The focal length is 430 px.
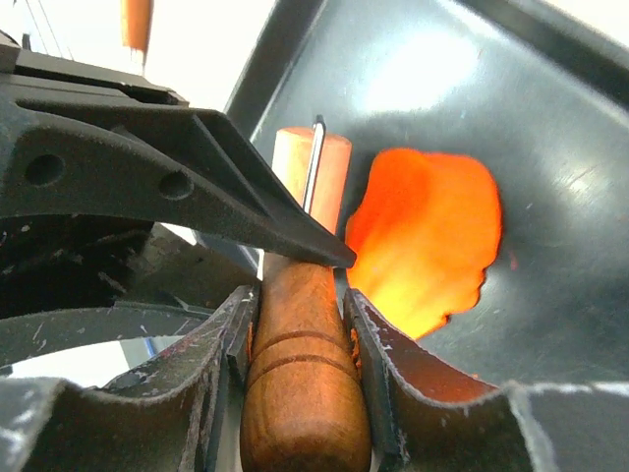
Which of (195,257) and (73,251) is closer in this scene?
(73,251)

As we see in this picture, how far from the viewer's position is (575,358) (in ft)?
0.61

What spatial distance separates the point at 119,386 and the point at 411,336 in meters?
0.19

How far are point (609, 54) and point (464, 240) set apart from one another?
96mm

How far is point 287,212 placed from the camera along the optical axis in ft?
0.52

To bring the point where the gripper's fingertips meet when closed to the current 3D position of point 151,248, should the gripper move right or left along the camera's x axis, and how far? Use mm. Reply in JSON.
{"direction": "left", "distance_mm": 57}

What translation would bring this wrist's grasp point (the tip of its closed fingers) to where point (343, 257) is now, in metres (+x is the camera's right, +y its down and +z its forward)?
(0.015, -0.014, 0.012)

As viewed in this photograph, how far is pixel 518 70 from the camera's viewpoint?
7.70 inches

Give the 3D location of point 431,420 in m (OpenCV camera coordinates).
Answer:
(0.014, 0.022, 0.050)

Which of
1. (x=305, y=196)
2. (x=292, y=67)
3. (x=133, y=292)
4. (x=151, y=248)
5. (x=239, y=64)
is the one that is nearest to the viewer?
(x=133, y=292)

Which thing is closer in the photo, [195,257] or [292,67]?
[195,257]

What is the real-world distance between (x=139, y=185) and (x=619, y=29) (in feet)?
0.63

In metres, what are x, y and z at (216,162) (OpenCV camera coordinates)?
(-0.033, -0.025, 0.144)

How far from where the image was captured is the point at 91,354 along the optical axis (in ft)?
1.68

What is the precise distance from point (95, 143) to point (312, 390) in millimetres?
68

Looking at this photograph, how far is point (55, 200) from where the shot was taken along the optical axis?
8.8cm

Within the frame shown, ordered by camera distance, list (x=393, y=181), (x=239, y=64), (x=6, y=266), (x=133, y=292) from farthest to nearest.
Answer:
(x=239, y=64) > (x=393, y=181) > (x=133, y=292) > (x=6, y=266)

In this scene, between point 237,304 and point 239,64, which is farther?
point 239,64

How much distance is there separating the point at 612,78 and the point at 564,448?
18.6cm

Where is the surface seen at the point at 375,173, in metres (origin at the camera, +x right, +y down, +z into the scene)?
(0.035, -0.036, 0.245)

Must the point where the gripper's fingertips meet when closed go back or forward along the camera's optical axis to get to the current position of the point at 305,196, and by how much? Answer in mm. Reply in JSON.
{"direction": "forward", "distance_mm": 38}

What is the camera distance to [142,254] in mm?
152

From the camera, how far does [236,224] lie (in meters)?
0.13

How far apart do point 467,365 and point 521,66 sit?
0.484ft

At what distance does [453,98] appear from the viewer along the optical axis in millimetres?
216

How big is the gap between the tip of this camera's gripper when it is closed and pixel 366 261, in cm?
10.0

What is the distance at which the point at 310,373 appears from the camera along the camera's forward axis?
93 millimetres
